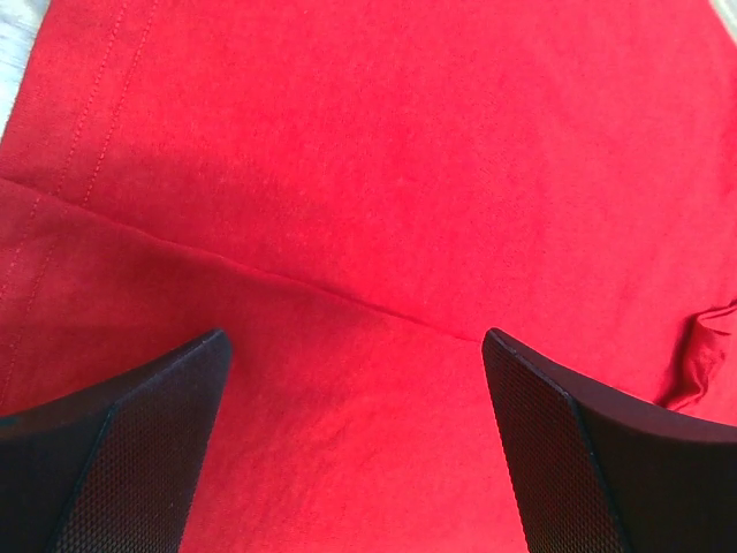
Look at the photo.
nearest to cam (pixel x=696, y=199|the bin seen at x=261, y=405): Not found
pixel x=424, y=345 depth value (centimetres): 19.8
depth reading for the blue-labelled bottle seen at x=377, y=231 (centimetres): Not in frame
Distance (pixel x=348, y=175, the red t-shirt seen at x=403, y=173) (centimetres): 2.5
